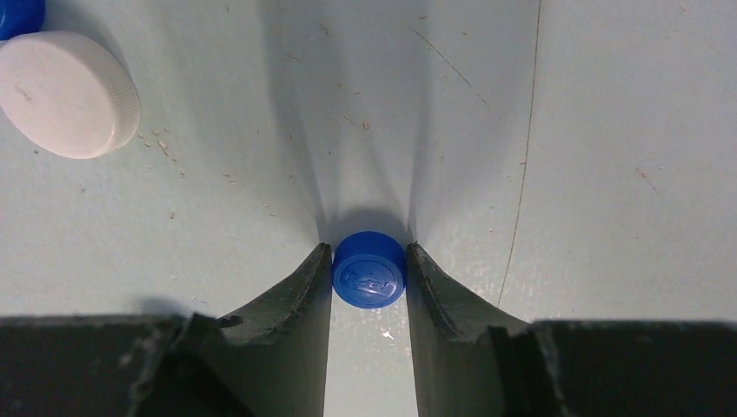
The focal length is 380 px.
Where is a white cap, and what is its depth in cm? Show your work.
Pixel: (68, 95)
Endpoints: (70, 31), (70, 157)
Size in pixels = 157 - 31 = 126 px
Physical size ≈ 4.1 cm
Depth = focal length × physical size / size in pixels = 380 × 4.1 / 126 = 12.4 cm
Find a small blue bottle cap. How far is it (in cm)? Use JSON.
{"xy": [368, 270], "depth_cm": 13.9}
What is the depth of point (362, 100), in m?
0.12
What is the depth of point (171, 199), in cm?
14.7
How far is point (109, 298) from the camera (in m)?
0.18
